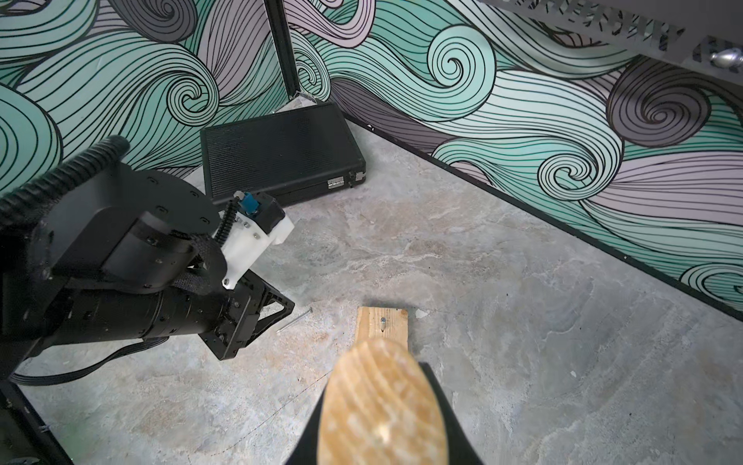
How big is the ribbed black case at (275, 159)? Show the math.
Physical size ≈ 29.6 cm
Edges: (204, 174), (355, 143)
Size in the image = √((355 - 204)² + (174 - 143)²) = 154 px
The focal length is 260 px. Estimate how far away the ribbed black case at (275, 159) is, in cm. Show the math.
Distance from the camera = focal length · physical size / size in the image = 260 · 29.6 / 154 = 50.0 cm
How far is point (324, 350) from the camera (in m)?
0.41
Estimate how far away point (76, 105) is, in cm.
41.8
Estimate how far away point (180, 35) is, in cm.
48.6
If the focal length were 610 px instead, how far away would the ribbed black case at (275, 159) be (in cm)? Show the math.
Distance from the camera = focal length · physical size / size in the image = 610 · 29.6 / 154 = 117.2 cm
